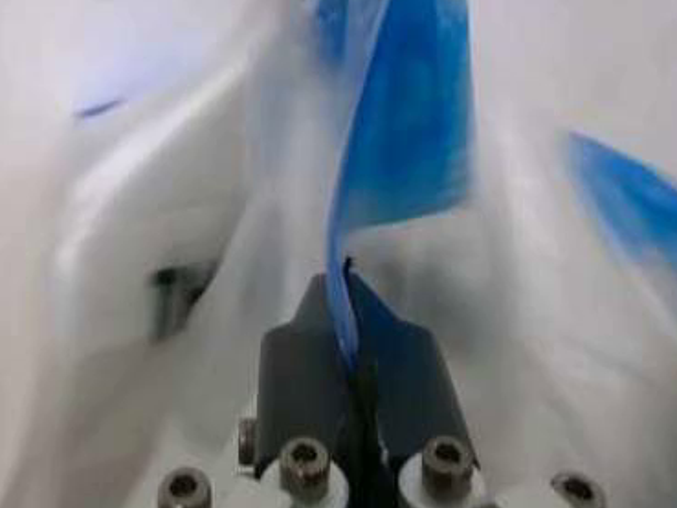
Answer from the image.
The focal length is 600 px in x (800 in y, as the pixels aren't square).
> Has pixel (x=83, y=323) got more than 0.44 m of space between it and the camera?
No
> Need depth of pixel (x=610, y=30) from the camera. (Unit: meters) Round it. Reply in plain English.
The depth of pixel (x=610, y=30) is 0.48 m.
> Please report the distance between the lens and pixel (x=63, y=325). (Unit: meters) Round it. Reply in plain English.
Pixel (x=63, y=325) is at a depth of 0.23 m.
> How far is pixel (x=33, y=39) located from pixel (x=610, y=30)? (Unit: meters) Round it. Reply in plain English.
A string stretched from pixel (x=33, y=39) to pixel (x=610, y=30) would measure 0.41 m.
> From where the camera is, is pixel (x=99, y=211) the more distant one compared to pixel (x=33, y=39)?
No
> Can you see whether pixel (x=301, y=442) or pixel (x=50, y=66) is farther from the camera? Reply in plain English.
Between pixel (x=50, y=66) and pixel (x=301, y=442), the one that lies farther from the camera is pixel (x=50, y=66).
